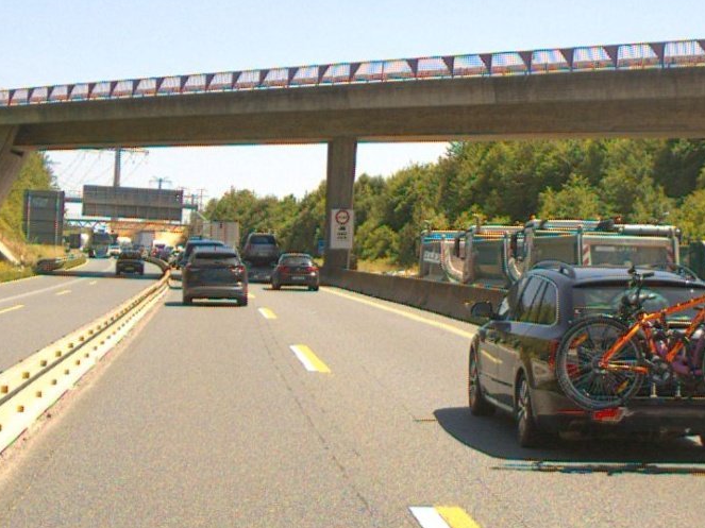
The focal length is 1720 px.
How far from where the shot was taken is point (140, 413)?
15990mm

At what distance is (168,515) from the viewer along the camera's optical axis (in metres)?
9.94

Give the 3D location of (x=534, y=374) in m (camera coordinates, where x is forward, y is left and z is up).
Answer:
(13.92, -1.46, -0.85)

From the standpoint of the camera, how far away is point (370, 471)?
12066 mm

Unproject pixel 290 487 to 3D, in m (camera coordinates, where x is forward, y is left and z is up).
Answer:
(11.20, 0.40, -1.38)

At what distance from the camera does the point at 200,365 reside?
74.9 ft

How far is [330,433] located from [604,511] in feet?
14.6

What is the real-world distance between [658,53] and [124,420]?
56491 millimetres

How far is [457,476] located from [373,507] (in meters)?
1.66

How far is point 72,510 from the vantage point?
9.98 m

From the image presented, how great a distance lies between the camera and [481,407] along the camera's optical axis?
1646cm

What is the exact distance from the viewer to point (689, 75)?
67.8m

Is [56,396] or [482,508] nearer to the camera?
[482,508]

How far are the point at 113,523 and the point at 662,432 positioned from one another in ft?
14.1

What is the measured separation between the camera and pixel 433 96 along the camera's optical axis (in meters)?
79.1

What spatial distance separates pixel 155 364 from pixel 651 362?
1128cm

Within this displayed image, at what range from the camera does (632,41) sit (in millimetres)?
70258

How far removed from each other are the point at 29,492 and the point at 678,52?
60.2 m

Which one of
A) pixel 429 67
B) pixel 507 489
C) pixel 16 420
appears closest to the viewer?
pixel 507 489

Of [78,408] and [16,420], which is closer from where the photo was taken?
[16,420]

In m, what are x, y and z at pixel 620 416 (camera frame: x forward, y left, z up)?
(11.99, -1.85, -1.01)

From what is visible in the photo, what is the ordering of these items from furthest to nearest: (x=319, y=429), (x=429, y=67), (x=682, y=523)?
(x=429, y=67)
(x=319, y=429)
(x=682, y=523)
